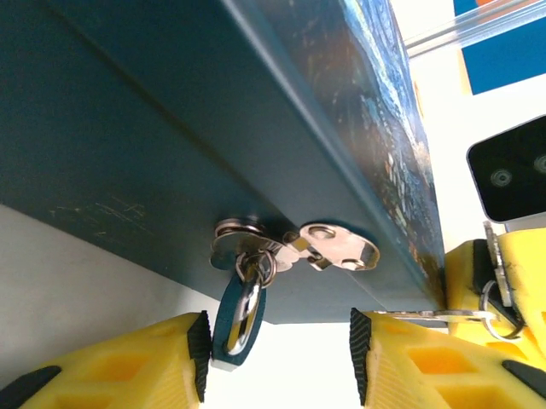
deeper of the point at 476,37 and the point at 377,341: The point at 476,37
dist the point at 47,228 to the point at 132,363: 3.8 centimetres
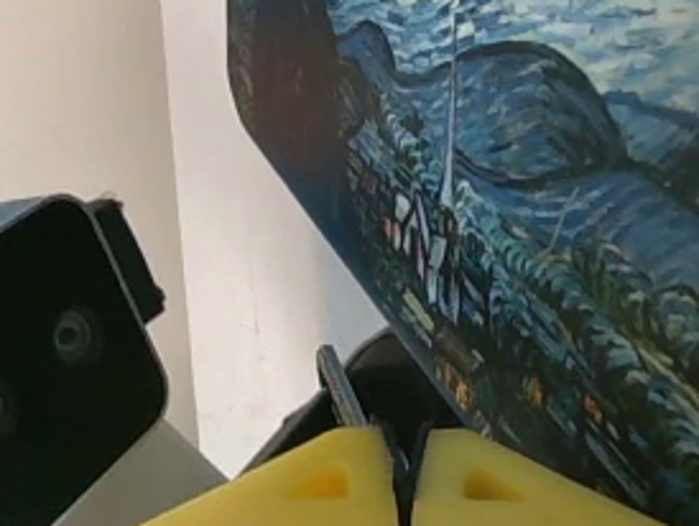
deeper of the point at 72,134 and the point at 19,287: The point at 72,134
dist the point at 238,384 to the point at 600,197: 52.8 centimetres
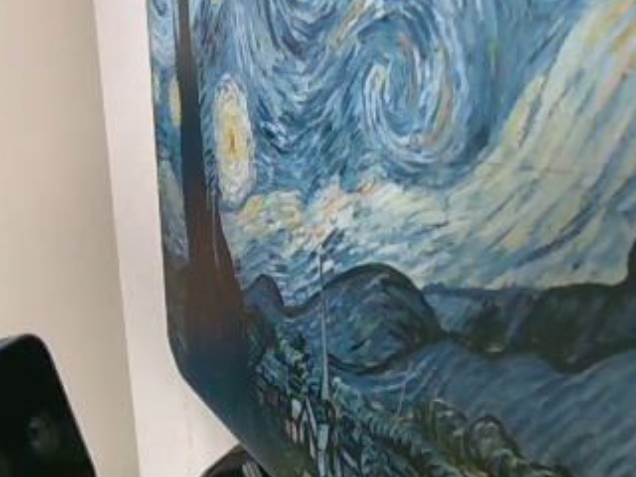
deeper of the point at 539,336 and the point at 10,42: The point at 10,42
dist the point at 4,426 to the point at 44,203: 61.8 centimetres
